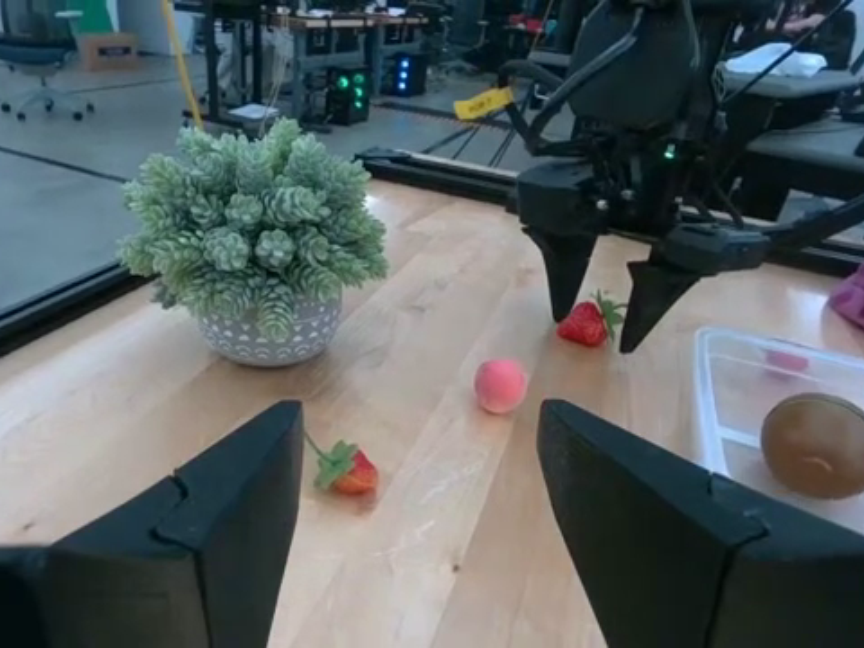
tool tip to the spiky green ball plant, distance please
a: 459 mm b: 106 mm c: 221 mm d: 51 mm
c
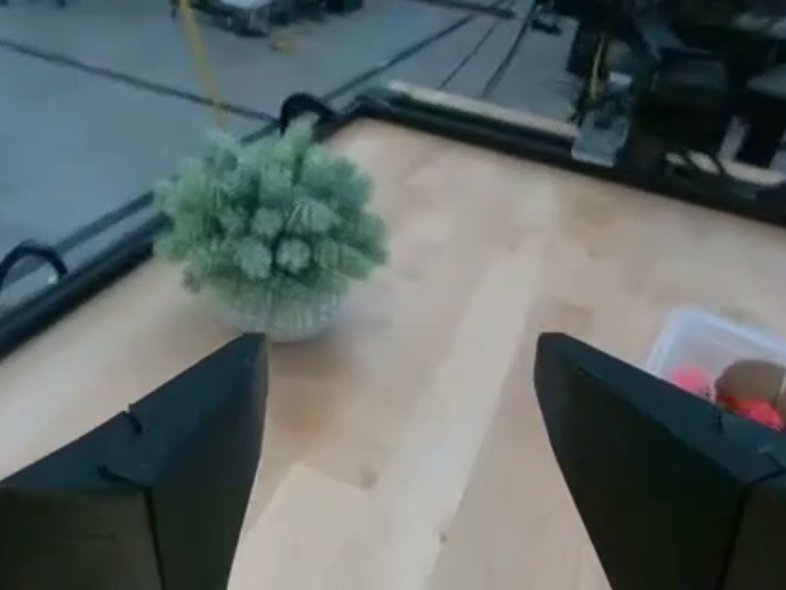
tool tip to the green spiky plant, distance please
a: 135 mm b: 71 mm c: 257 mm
c
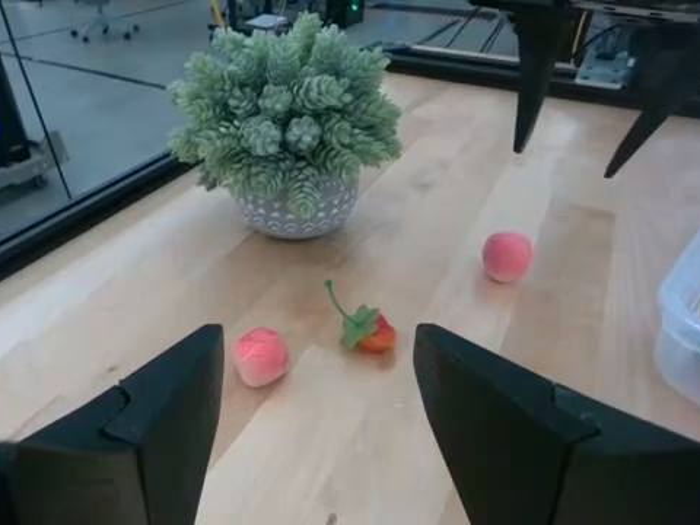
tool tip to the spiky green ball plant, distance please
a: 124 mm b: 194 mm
b
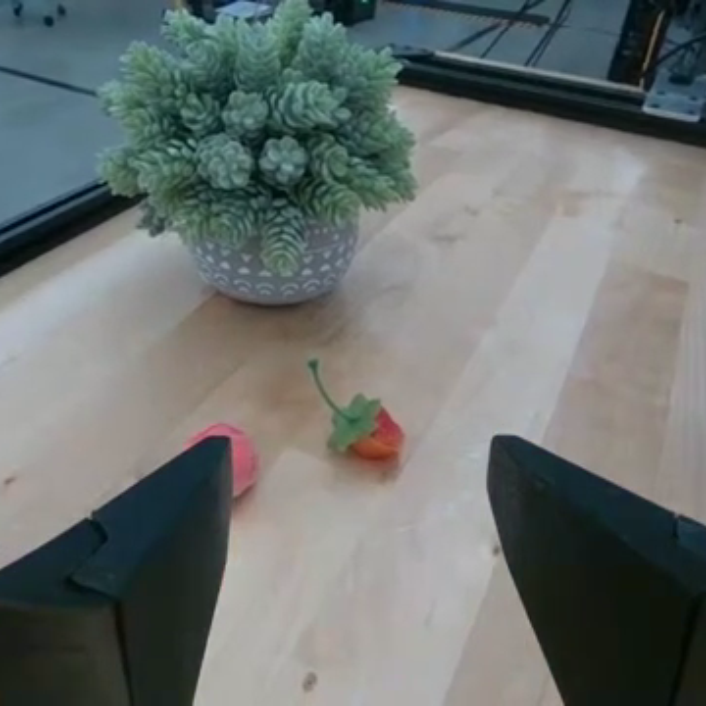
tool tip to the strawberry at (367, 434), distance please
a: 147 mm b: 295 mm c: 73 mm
a
